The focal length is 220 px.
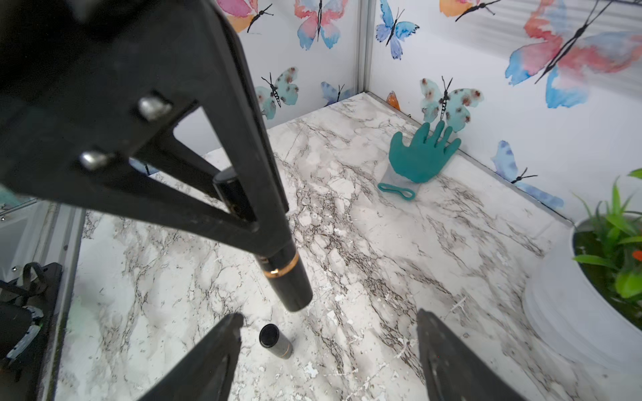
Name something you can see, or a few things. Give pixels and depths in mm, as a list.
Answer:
- largest wall butterfly (572, 51): 305 mm
- white plant pot (572, 312): 207 mm

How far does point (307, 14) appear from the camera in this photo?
1.706 feet

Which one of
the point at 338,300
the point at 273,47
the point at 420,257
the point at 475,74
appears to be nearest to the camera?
the point at 338,300

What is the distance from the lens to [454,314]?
283mm

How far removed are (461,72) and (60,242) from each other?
788 millimetres

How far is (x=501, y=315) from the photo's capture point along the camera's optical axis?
0.28m

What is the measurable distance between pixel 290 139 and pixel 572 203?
0.53m

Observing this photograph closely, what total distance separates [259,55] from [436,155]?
443 mm

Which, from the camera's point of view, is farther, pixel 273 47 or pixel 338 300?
pixel 273 47

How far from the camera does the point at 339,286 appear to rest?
314 millimetres

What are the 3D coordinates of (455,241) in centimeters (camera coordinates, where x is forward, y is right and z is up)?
(34.5, 20.4, -6.0)

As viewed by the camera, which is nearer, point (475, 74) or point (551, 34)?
point (551, 34)

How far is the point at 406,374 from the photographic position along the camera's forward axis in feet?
0.82

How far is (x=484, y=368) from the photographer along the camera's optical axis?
6.6 cm

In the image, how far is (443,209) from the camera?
384mm

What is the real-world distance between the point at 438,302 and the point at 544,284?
10.8cm

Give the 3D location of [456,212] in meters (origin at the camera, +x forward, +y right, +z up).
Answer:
(0.378, 0.225, -0.021)

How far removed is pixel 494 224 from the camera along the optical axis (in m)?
0.36
